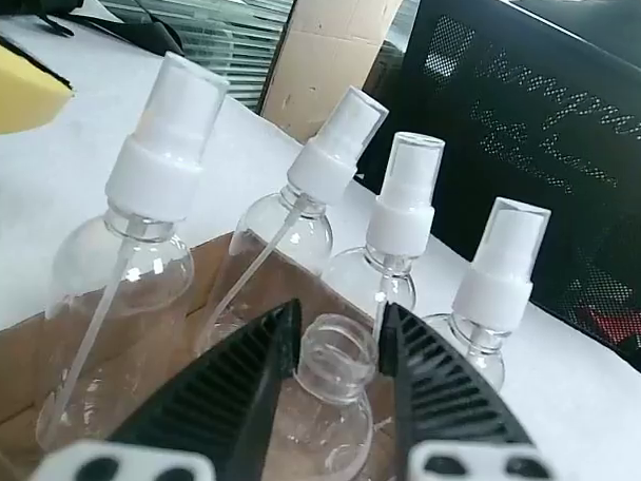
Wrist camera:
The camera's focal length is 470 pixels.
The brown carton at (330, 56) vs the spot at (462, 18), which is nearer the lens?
spot at (462, 18)
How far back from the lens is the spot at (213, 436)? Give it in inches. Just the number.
3.4
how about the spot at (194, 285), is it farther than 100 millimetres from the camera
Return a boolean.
true
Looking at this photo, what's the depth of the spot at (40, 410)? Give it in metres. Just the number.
0.176
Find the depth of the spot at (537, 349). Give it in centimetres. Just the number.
35.4
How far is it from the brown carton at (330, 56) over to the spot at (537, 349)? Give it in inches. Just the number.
39.2
